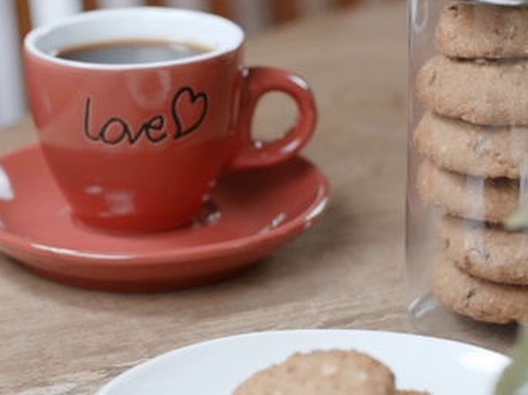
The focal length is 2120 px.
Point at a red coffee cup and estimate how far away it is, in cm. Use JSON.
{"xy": [150, 112], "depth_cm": 79.8}
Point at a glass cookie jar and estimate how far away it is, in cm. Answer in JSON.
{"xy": [490, 90], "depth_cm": 71.9}
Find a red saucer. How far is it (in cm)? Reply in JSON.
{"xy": [138, 258], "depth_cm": 76.8}
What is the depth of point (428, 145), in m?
0.74
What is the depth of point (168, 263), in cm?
76.9
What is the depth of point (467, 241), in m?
0.74
